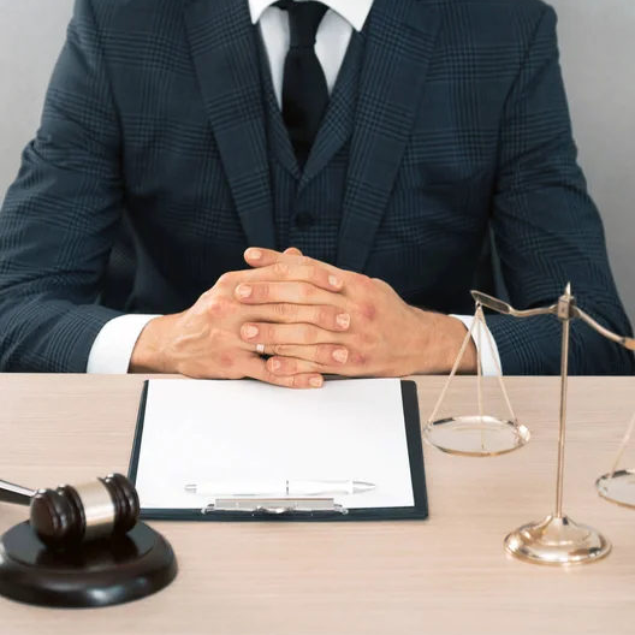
The camera's distance to the white paper comes out to 5.0ft.
The longest side of the clipboard clip at (x=276, y=505) is approximately 0.4ft.
The segment joining the white paper at (x=273, y=439) and the clipboard clip at (x=276, y=505) has a length of 0.5ft.
The longest visible dimension of the silver pen is 0.5ft.
Measured from the camera, the clipboard clip at (x=276, y=505) is 4.5ft away.
The camera's distance to the clipboard at (x=296, y=504) comes out to 4.5ft.
